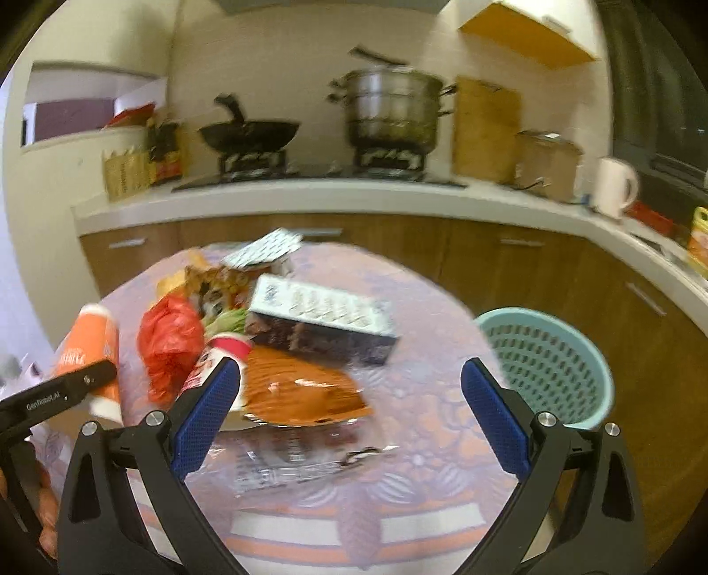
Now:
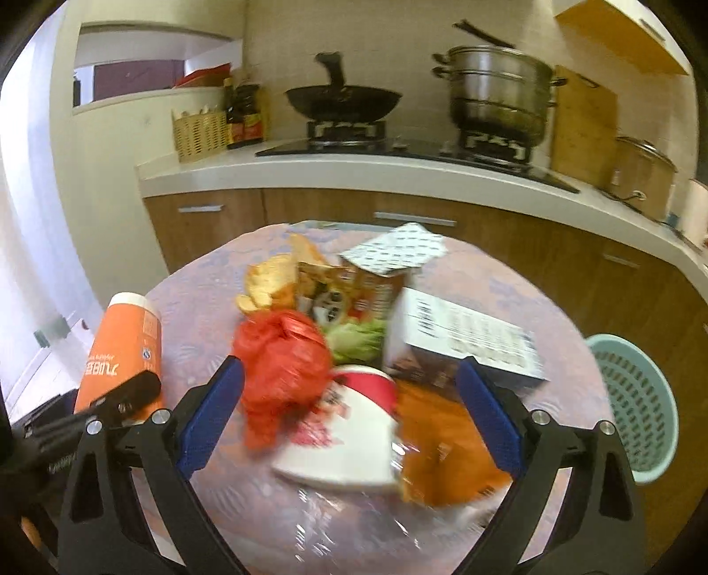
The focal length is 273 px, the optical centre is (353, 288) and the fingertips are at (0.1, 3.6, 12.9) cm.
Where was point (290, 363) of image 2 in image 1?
[171, 329]
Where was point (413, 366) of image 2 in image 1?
[263, 331]
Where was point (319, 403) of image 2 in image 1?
[197, 362]
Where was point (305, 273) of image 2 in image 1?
[192, 274]
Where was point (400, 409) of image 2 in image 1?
[250, 359]
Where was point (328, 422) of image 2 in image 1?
[201, 373]
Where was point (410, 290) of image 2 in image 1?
[263, 277]
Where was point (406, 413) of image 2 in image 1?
[254, 361]
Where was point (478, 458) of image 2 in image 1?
[310, 390]
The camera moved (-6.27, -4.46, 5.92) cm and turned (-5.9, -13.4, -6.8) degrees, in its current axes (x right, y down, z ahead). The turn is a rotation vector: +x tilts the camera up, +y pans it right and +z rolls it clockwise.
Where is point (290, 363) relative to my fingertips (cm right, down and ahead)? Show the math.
Match in image 1: (171, 329)
Lens distortion: noticeable, but triangulation still works here
With the camera's turn undone = (171, 329) rotated by (5.9, 13.4, 6.8) degrees = (251, 282)
Disparity in y = 282 - 363 = -81 px
Pixels from centre = 282 - 288 = -6 px
Depth = (focal length * move down - pixels from centre * move ahead) / disparity = (273 * (-4.46) - (-6) * 5.92) / (-81) = (-1217.58 - (-35.52)) / (-81) = -1182.06 / (-81) = 14.6 cm
Right of the camera ~ -3.5 cm
Down from the camera ~ 4.2 cm
From the fingertips = (right, down, depth) - fingertips = (-3.5, 4.2, 14.6) - (0.1, 3.6, 12.9) = (-3.6, 0.6, 1.7) cm
Between the fingers? maybe
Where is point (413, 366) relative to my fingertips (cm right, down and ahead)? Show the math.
Match in image 1: (263, 331)
Lens distortion: too large to triangulate
Estimated depth ~ 17.0 cm
Right of the camera ~ 4.0 cm
Down from the camera ~ 5.1 cm
From the fingertips = (right, down, depth) - fingertips = (4.0, 5.1, 17.0) - (0.1, 3.6, 12.9) = (3.9, 1.5, 4.1) cm
Between the fingers? no
